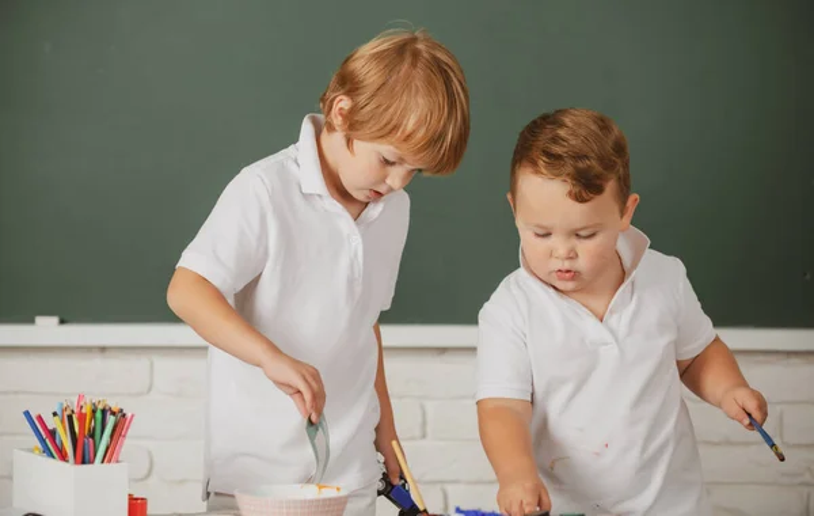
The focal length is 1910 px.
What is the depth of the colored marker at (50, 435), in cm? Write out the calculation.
Edge pixels: (36, 414), (63, 460)
Physical span across the view ~ 5.4 cm
Span in the image = sqrt((63 - 36)**2 + (460 - 414)**2) = 53 px
Distance = focal length * physical span / span in the image = 1910 * 5.4 / 53 = 194.6 cm
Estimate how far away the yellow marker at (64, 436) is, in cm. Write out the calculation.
Edge pixels: (56, 415), (73, 463)
Physical span across the view ~ 5.0 cm
Span in the image = sqrt((73 - 56)**2 + (463 - 415)**2) = 51 px
Distance = focal length * physical span / span in the image = 1910 * 5.0 / 51 = 187.3 cm
